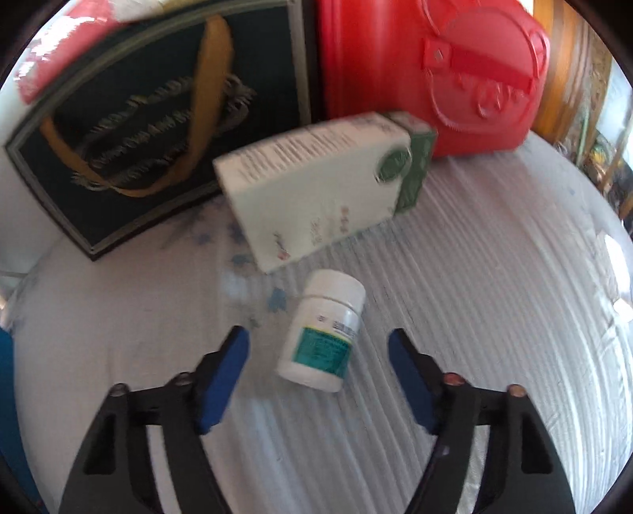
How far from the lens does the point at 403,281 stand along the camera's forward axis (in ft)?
0.513

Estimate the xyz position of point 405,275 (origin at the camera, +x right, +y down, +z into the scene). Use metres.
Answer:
(0.062, 0.005, 0.159)

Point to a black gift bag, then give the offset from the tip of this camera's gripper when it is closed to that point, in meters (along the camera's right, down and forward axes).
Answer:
(158, 119), offset (-0.111, -0.141, -0.009)

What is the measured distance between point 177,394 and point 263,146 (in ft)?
0.410

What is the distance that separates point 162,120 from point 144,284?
13.1cm

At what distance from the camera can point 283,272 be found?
16.4 centimetres

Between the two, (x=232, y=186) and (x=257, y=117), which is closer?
(x=232, y=186)

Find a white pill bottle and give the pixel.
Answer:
(323, 332)

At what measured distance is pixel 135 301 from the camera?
0.519 feet

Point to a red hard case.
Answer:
(427, 71)

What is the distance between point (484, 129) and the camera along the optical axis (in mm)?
177

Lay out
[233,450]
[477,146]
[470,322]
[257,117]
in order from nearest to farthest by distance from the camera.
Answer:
[233,450]
[470,322]
[257,117]
[477,146]

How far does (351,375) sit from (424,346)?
4.8cm

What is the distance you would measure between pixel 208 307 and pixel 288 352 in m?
0.077

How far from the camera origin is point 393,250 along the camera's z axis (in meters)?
0.169

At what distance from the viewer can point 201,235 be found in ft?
0.614

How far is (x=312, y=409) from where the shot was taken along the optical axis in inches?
4.65

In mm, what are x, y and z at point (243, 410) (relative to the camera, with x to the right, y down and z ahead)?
(-41, 82, 118)

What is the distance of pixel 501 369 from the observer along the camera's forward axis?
116mm

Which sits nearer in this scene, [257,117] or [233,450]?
[233,450]
